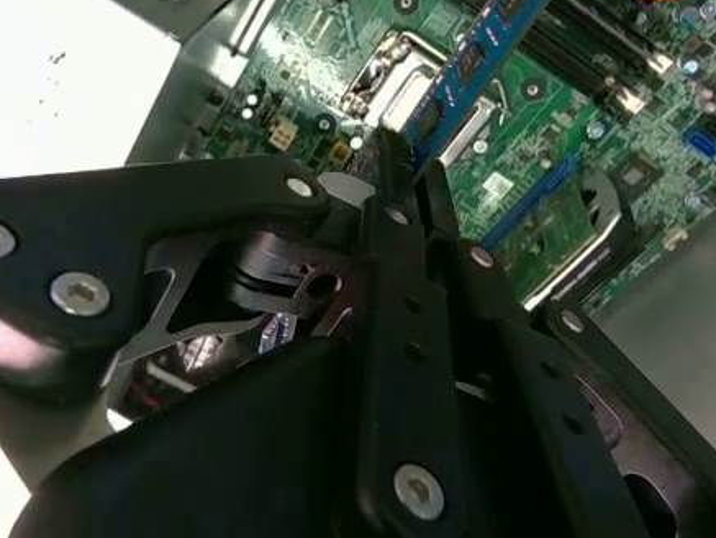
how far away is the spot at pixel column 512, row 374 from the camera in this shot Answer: 9.5 cm.
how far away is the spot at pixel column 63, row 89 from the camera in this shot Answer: 18.5 cm.
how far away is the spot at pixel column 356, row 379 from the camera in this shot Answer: 8.2 cm.
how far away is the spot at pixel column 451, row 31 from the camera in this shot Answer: 30.1 cm.
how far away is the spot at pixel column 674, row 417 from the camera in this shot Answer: 11.0 cm.
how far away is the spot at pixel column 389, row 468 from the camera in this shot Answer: 6.8 cm.
